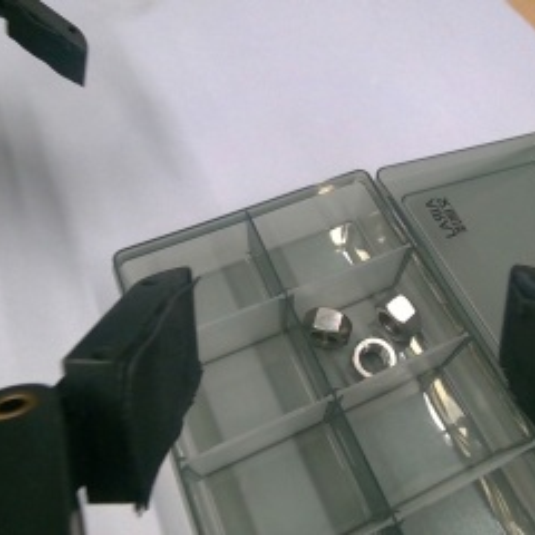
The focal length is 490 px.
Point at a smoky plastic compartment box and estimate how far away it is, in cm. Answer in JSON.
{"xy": [319, 451], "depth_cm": 22.0}
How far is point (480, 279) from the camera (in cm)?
25.4
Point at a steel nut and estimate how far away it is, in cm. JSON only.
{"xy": [328, 326], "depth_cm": 23.2}
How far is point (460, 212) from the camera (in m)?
0.270
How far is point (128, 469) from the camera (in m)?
0.069
